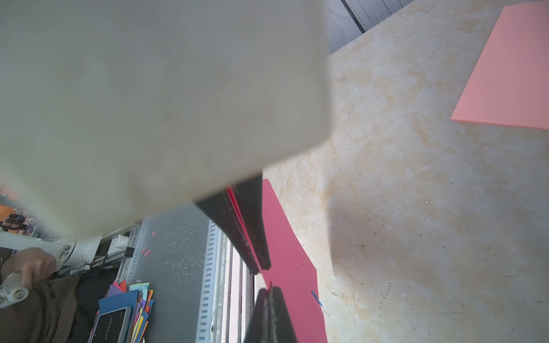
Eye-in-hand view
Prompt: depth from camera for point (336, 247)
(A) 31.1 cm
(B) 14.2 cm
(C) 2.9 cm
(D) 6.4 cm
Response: A

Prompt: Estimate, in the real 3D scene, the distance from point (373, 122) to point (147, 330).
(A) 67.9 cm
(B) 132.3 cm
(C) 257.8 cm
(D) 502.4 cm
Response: A

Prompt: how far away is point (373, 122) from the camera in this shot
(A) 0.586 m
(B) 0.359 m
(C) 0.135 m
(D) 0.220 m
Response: B

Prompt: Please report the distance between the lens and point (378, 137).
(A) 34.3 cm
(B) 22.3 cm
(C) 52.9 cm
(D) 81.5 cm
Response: A

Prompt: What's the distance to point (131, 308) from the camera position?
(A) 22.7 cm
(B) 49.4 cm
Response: B

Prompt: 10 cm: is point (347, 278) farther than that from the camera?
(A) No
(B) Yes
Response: B

